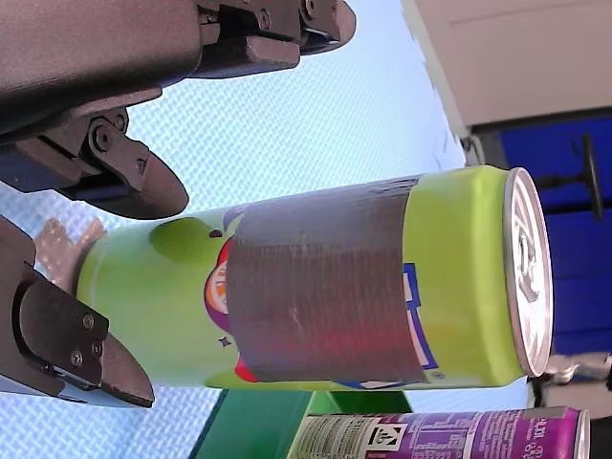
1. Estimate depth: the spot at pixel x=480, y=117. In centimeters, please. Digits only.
230.7
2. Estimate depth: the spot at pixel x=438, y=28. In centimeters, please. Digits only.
216.7
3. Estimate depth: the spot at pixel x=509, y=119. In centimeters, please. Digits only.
225.3
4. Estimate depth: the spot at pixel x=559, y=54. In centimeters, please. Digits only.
200.4
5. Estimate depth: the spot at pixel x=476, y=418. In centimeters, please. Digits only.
25.0
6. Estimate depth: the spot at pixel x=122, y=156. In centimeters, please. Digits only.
14.1
